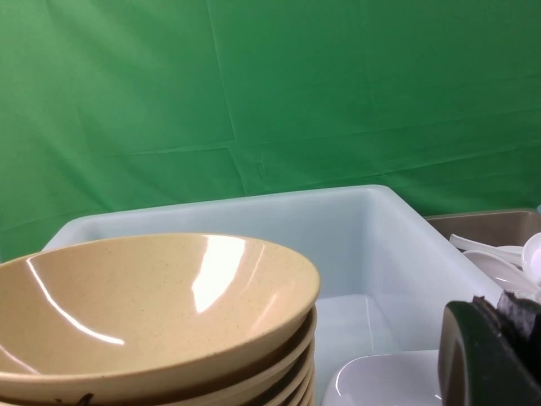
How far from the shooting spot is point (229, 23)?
711 mm

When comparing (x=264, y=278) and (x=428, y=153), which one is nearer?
(x=264, y=278)

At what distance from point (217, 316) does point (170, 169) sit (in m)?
0.41

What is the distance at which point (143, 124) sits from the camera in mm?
754

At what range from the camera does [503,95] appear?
74.8 centimetres

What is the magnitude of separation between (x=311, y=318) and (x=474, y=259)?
16.18 inches

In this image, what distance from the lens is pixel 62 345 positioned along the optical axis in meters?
0.38

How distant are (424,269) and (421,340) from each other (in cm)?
7.9

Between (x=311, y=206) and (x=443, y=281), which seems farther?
(x=311, y=206)

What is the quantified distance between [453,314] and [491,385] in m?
0.02

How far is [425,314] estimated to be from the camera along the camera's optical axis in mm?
528

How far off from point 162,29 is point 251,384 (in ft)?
1.87

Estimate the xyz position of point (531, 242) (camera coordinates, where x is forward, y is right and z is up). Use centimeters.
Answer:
(70.5, 36.8, -5.6)

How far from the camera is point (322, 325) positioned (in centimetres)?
67.3

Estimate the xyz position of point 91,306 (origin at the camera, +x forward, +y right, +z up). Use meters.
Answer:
(0.412, -0.142, -0.082)

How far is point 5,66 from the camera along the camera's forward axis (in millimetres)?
738

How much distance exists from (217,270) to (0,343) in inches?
6.32

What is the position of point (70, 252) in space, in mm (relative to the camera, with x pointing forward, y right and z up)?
(435, -167, -41)

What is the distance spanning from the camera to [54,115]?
0.75 m

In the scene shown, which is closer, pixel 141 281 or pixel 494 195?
pixel 141 281

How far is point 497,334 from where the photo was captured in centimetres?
9.7
